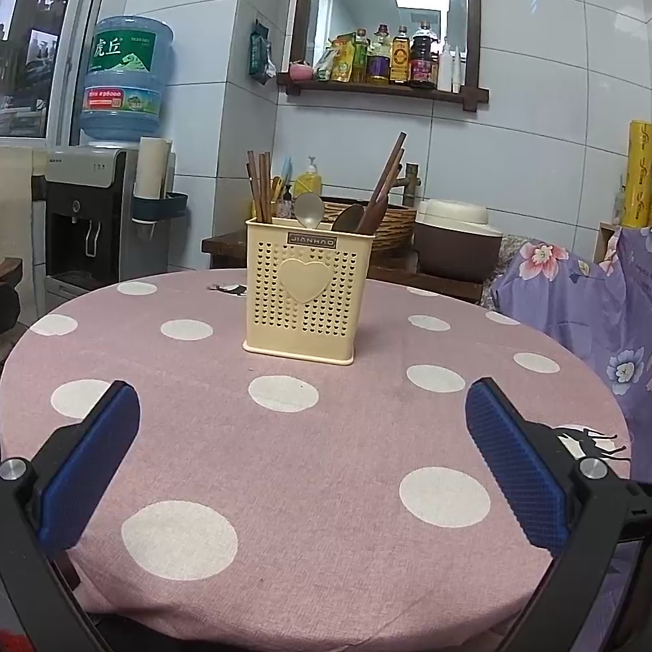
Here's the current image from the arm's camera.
I'm wondering whether the utensil holder at (303, 276) is less wide than 5 centimeters.
Answer:
No.
What's the depth of the utensil holder at (303, 276) in this frame?
Answer:
45.5 centimeters.
How far does the camera sit from the spoon at (307, 204)?
Answer:
47.5 centimeters.
